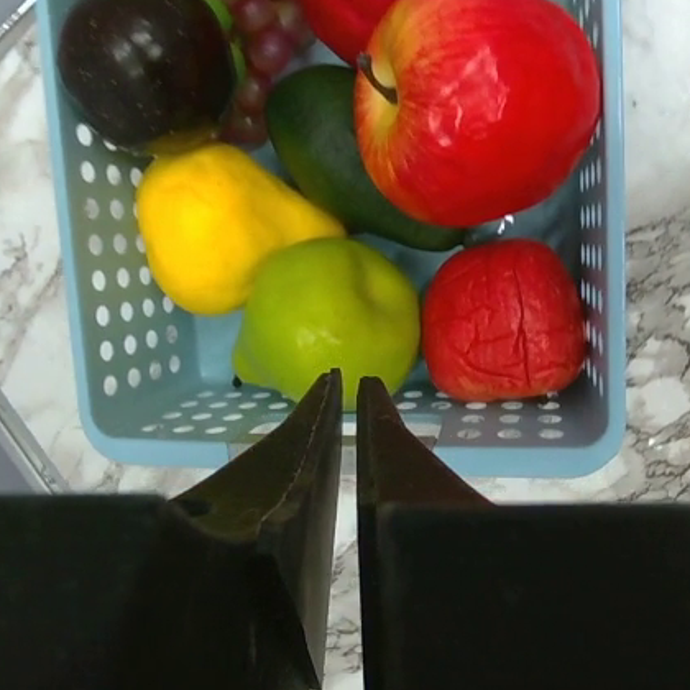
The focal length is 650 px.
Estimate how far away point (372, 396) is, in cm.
12.8
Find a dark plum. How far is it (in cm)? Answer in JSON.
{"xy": [148, 56], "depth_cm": 22.6}
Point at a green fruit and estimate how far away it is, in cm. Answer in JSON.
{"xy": [327, 311], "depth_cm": 23.9}
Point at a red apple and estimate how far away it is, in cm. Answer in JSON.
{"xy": [480, 91], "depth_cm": 18.0}
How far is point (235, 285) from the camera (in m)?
0.265
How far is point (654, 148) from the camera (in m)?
0.276
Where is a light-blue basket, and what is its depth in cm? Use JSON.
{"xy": [597, 240], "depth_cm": 22.4}
